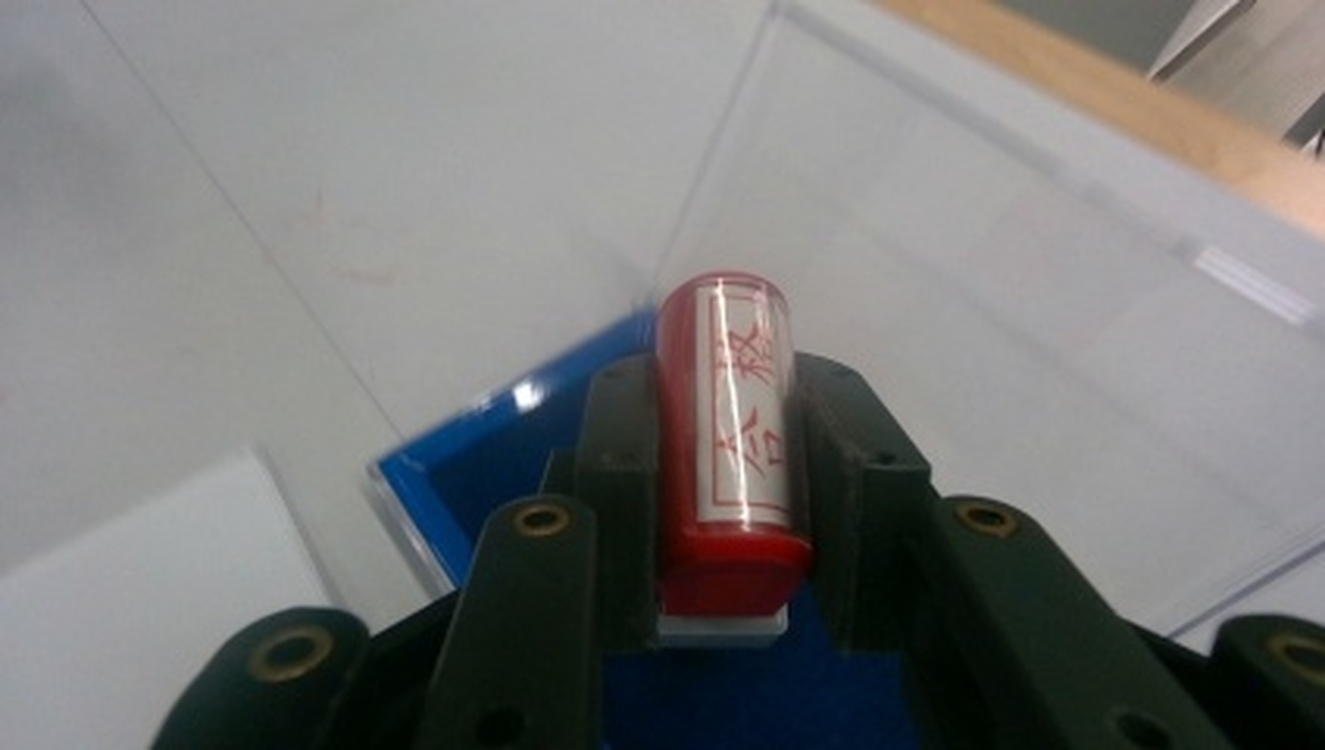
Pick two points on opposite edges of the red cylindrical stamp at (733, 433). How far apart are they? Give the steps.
Actual size ≈ 5.2 cm
Opposite edges: (731, 273), (736, 613)
Apparent size = √((736 - 731)² + (613 - 273)²) = 340 px
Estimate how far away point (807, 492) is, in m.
0.089
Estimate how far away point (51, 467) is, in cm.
17.3
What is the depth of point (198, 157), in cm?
24.4
